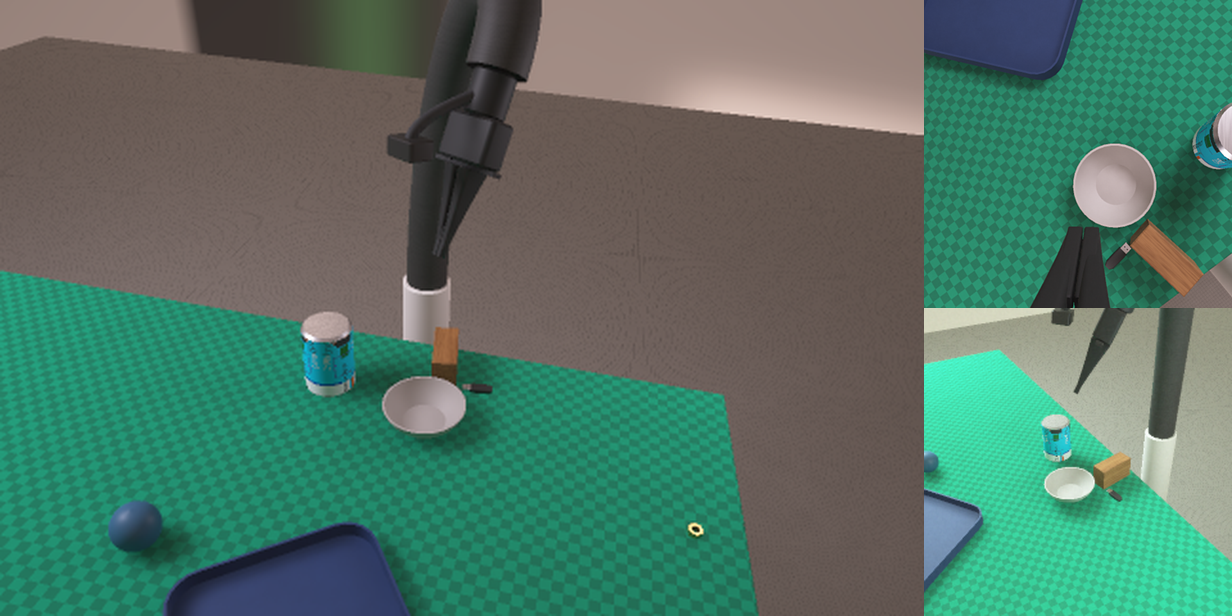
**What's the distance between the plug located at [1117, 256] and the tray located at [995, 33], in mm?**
~429mm

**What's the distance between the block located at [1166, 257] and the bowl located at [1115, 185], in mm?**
~126mm

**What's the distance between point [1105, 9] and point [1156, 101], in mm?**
~185mm

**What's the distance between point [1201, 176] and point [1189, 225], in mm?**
~77mm

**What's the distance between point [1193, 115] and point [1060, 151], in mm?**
~220mm

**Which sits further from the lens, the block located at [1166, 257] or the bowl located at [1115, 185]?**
the bowl

